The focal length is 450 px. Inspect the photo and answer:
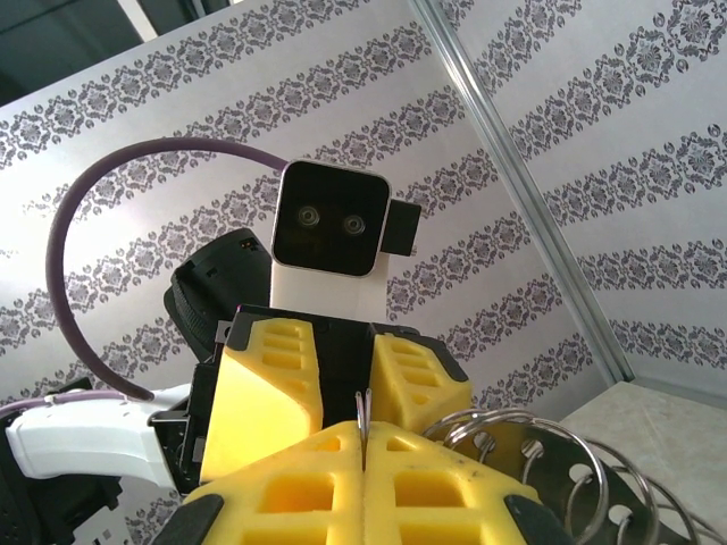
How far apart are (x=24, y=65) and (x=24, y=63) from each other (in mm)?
15

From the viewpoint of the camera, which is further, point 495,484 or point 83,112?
point 83,112

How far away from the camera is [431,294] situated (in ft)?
2.728

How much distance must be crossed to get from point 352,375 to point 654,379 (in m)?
0.820

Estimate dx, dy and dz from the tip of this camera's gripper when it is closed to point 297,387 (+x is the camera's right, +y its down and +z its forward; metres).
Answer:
(-0.017, -0.009, 0.014)

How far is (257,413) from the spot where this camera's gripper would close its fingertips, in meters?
0.030

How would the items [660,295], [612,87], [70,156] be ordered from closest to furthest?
[612,87] < [660,295] < [70,156]

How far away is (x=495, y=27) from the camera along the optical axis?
28.40 inches

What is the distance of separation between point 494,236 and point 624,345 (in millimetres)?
315

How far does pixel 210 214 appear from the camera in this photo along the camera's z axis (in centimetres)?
77.8

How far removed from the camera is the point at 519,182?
840mm

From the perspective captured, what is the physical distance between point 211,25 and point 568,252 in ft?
2.518

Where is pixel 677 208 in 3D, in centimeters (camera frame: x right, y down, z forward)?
(41.4, -9.1, 58.3)

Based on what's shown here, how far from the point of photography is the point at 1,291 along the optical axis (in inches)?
28.54

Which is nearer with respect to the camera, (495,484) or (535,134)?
(495,484)

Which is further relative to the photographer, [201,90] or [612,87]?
[201,90]

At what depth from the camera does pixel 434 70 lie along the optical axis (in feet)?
2.764

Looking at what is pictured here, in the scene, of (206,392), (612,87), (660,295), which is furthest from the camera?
(660,295)

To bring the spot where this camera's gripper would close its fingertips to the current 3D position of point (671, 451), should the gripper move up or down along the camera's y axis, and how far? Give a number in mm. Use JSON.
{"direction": "down", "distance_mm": 200}

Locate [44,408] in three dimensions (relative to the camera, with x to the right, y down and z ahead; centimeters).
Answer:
(-27.4, 11.3, 38.0)

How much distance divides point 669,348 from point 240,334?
80.5 cm

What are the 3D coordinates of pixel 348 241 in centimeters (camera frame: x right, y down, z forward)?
(-0.6, -1.5, 18.6)

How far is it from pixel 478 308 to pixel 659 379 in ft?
1.106

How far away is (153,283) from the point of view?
762mm

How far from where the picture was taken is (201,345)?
0.878 feet

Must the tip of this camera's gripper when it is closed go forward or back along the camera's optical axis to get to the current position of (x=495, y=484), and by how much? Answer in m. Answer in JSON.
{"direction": "back", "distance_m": 0.027}

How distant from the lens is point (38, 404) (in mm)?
385
